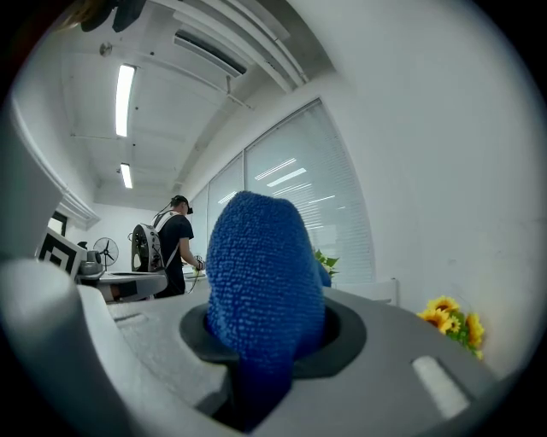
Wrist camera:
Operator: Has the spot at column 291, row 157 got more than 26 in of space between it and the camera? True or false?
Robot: true
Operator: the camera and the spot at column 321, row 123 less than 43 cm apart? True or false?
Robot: false
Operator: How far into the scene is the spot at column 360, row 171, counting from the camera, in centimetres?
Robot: Depth: 68.8 cm.
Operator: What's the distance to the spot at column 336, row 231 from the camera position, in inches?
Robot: That's 30.8 in.
